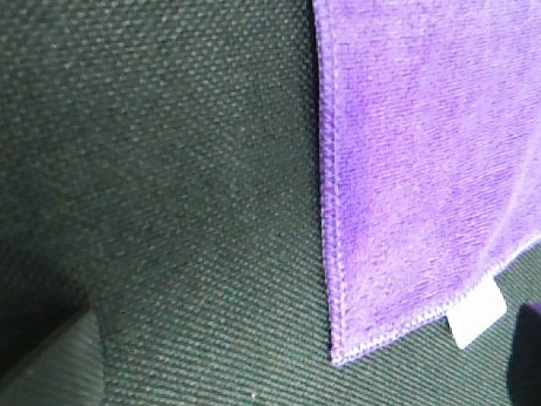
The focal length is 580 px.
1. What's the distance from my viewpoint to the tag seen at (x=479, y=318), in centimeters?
Approximately 19.7 cm
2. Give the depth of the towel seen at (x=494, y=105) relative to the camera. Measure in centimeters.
Approximately 17.3 cm
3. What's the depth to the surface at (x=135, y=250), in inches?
Approximately 4.8 in
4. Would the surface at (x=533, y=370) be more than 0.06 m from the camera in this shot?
Yes
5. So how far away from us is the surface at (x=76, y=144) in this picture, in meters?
Approximately 0.111 m
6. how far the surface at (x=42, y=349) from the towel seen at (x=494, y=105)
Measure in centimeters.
Approximately 14.0 cm
